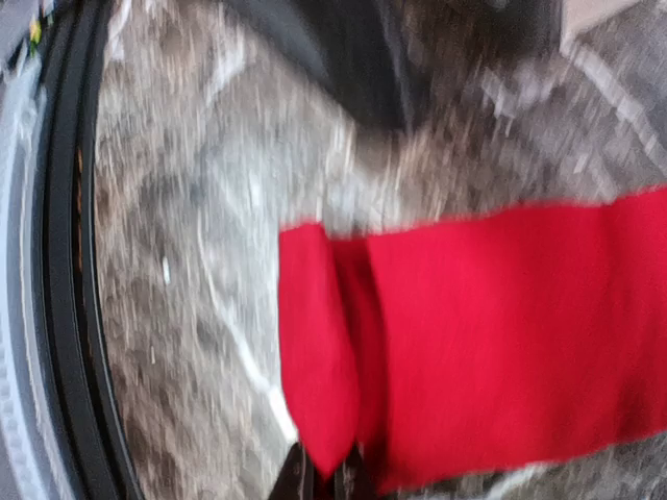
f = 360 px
Relative to the camera, is the point at (127, 161) nearer than the point at (363, 257)? (Y/N)

N

Is the point at (182, 143) in excess of 50 mm from the lens? (Y/N)

Y

What's the depth of the point at (175, 119) in this frame?

About 105 mm

Estimate, in the real 3D scene, the distance from the point at (175, 119) to the point at (127, 161).

About 25 mm

